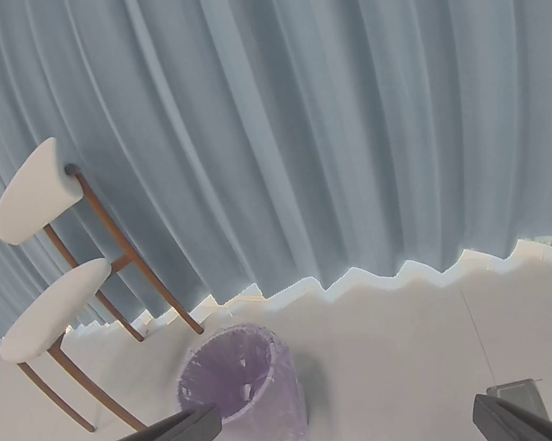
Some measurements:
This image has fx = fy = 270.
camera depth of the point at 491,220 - 63.4 cm.
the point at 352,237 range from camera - 84.6 cm.
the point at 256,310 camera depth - 99.1 cm.
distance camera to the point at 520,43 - 41.2 cm.
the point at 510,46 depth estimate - 42.8 cm.
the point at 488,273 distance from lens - 66.2 cm.
